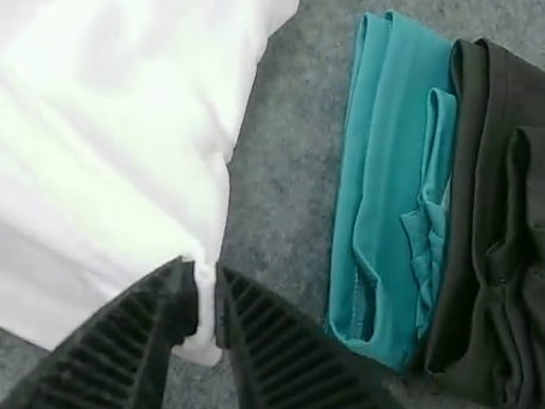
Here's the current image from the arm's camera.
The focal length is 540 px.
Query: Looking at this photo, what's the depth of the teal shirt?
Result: The teal shirt lies at roughly 22.4 cm from the camera.
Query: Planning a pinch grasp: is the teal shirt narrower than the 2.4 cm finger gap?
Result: nope
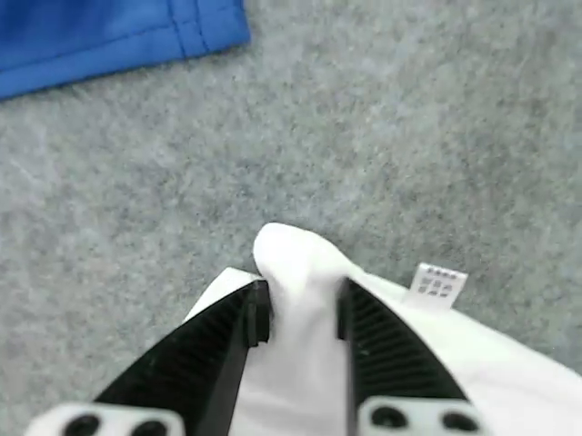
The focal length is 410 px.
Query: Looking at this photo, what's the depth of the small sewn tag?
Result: The small sewn tag lies at roughly 13.4 cm from the camera.
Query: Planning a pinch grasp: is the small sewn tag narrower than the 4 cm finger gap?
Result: yep
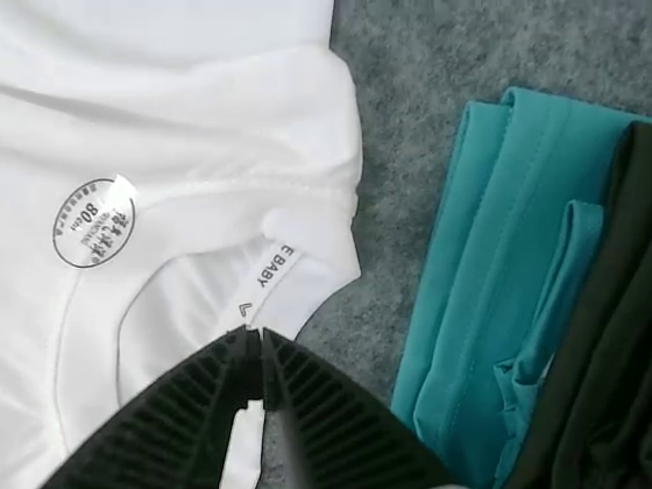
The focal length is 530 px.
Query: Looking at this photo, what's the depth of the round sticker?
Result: The round sticker lies at roughly 16.6 cm from the camera.
